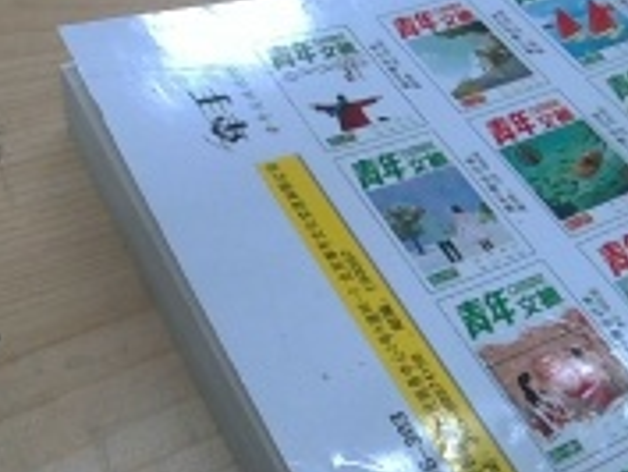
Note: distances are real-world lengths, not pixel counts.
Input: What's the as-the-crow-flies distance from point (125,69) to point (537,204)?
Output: 8.7cm.
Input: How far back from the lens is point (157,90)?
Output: 15.6cm.
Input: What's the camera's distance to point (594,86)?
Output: 18.1cm.
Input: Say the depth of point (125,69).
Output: 15.8cm.
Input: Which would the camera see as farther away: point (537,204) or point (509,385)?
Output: Point (537,204).
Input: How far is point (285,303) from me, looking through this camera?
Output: 13.1cm.
